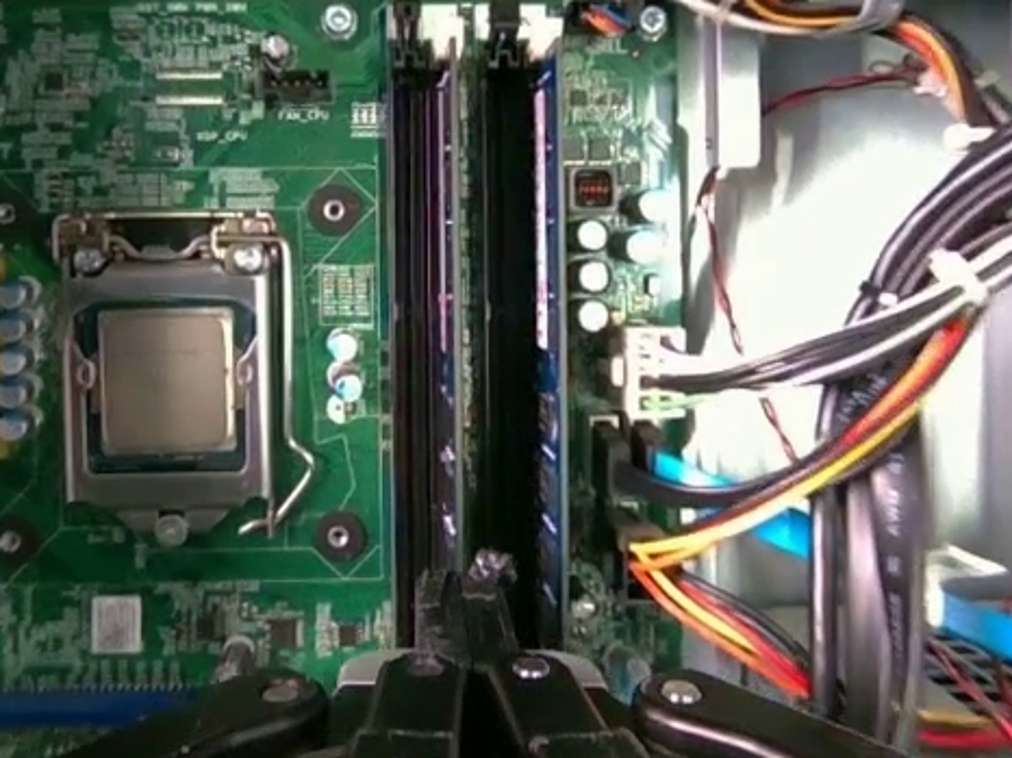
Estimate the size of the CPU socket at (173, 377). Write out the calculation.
True span ≈ 6.7 cm
Endpoints: (173, 216), (173, 513)
Span in the image = 513 - 216 = 297 px
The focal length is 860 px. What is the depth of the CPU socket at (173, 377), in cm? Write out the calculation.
Distance = focal length · true span / span in the image = 860 · 6.7 / 297 = 19.4 cm
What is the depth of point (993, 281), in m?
0.147
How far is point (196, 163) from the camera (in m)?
0.198
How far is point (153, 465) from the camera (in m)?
0.193
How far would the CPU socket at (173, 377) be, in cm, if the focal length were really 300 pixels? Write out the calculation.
Distance = focal length · true span / span in the image = 300 · 6.7 / 297 = 6.8 cm
